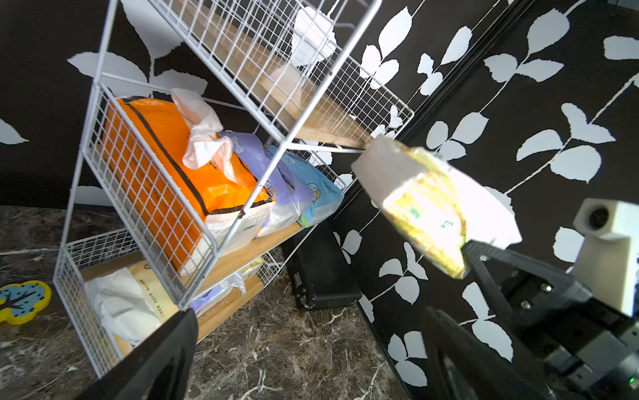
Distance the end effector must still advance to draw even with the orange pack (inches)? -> roughly 4.1 inches
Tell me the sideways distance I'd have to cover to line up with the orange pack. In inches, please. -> left: 3.2 inches
